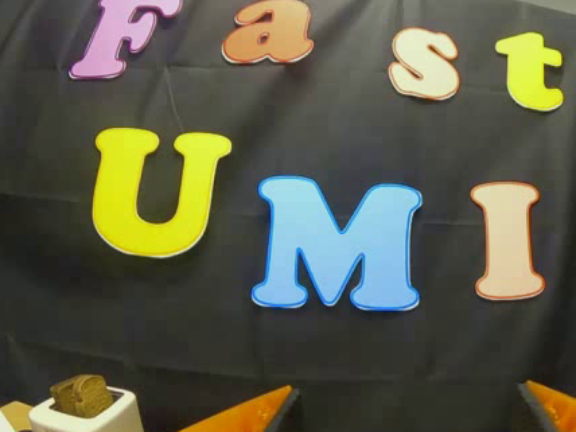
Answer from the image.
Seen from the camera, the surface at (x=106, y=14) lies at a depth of 111cm.
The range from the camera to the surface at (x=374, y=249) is 94cm.
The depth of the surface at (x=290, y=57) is 106cm.
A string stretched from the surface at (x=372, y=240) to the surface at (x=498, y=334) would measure 39cm.
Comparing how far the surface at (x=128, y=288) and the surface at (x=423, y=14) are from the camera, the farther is the surface at (x=423, y=14).
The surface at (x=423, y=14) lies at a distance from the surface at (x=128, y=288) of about 116cm.
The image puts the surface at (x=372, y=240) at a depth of 95cm.
